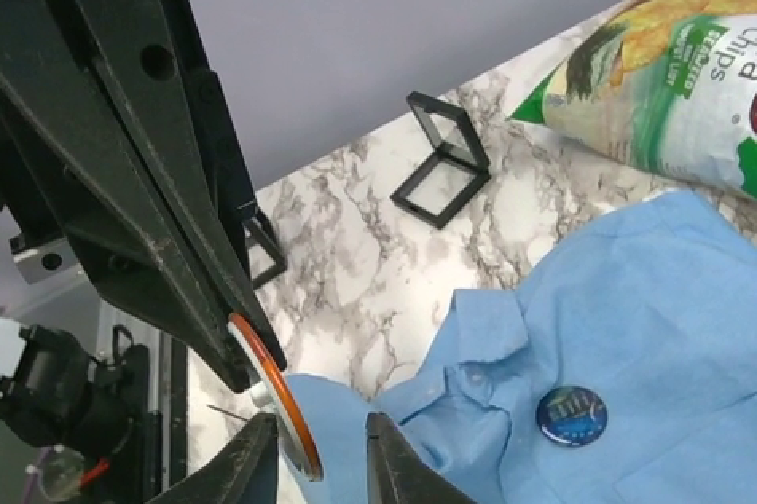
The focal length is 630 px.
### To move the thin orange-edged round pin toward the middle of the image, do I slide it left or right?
right

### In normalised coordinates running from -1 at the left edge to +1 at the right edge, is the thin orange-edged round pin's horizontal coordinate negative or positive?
negative

